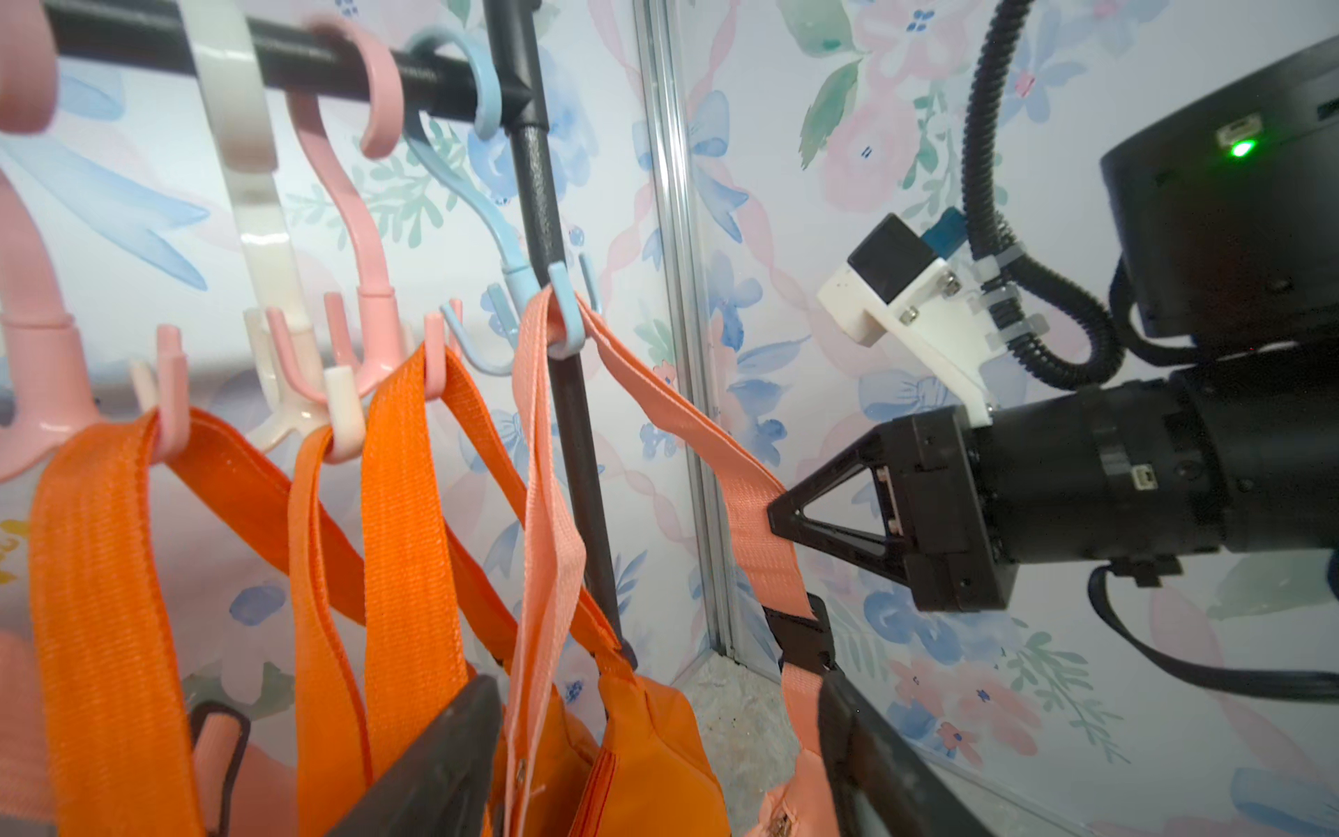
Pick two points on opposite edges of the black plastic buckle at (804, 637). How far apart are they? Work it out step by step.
Actual span ≈ 3.1 cm
Edges: (779, 645), (830, 630)
Apparent span = √((830 − 779)² + (645 − 630)²) = 53 px
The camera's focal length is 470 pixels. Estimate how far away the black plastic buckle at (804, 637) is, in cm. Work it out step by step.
Distance from the camera = focal length × actual span / apparent span = 470 × 3.1 / 53 = 27.5 cm
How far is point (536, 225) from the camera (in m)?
0.203
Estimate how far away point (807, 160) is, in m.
0.477
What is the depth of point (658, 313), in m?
0.603
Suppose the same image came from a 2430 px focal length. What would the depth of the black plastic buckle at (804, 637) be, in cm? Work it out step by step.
Distance from the camera = focal length × actual span / apparent span = 2430 × 3.1 / 53 = 142.1 cm
